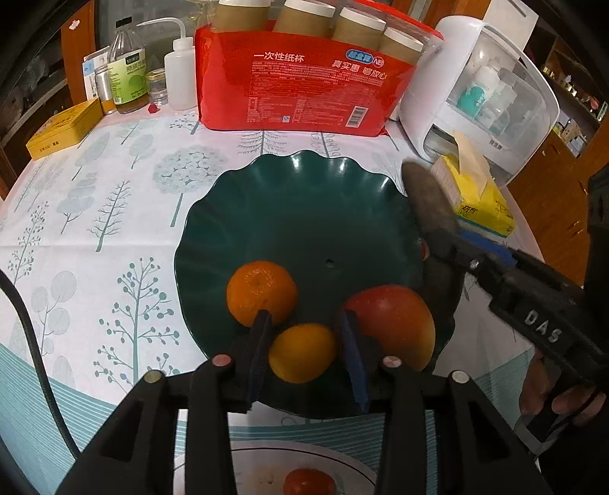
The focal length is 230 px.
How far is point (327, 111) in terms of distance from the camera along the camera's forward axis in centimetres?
27.2

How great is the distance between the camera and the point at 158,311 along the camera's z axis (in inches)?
6.10

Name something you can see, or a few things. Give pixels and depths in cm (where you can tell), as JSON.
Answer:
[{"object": "dark green scalloped plate", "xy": [305, 213], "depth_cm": 22.0}, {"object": "small yellow-orange fruit", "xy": [303, 352], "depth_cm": 9.7}, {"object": "red fruit", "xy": [308, 482]}, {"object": "red-orange apple", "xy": [396, 324], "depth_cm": 11.9}, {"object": "white storage box", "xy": [480, 95]}, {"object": "yellow tin", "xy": [65, 130]}]

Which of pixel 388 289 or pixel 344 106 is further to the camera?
pixel 344 106

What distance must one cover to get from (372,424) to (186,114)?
45.5 cm

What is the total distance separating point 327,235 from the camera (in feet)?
0.696

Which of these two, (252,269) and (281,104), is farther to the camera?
(281,104)

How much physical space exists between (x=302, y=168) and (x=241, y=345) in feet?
0.637

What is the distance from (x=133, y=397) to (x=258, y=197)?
0.192 meters

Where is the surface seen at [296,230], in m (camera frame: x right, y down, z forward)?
(-0.006, -0.024, 0.208)

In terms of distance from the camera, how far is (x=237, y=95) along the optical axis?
0.223m

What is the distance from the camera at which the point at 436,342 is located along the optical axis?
0.161m

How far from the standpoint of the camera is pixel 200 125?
0.276 meters

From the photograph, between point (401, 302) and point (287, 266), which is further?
point (287, 266)

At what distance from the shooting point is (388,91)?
24.6 cm

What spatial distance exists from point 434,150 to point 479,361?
0.325m

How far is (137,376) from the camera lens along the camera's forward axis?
127 mm

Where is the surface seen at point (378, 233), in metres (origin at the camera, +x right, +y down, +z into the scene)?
(0.075, -0.024, 0.226)
